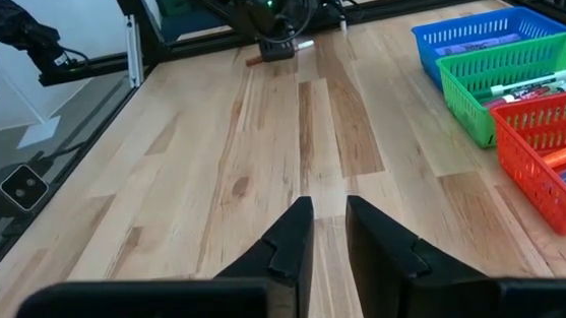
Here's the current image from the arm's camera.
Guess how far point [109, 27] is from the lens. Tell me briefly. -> 292.0 centimeters from the camera.
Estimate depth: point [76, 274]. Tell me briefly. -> About 32.0 centimeters from the camera.
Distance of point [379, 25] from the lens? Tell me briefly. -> Approximately 63.5 centimeters.
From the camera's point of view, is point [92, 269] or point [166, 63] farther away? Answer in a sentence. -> Point [166, 63] is deeper.
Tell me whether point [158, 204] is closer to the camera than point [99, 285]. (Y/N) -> N
